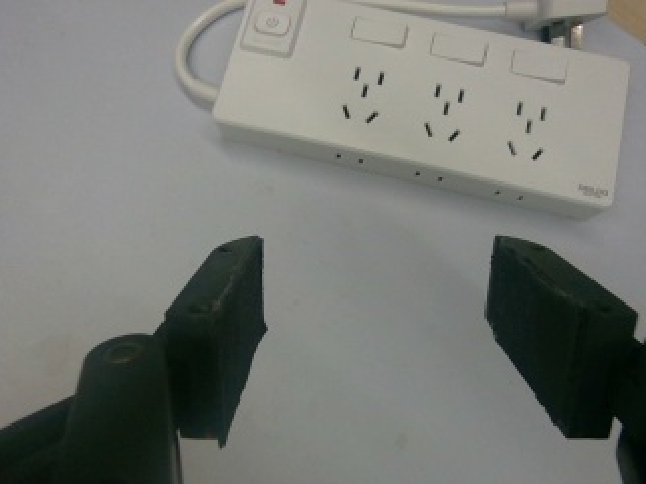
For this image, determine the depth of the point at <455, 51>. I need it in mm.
Estimated at 233 millimetres.
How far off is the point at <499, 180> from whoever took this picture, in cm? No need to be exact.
The depth is 22 centimetres.
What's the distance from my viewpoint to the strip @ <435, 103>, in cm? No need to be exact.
23 centimetres.
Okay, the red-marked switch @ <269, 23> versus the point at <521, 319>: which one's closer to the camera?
It looks like the point at <521, 319> is nearer.
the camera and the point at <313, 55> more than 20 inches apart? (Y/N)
N
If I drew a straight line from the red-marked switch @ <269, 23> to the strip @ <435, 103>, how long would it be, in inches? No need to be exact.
Somewhere around 4 inches.
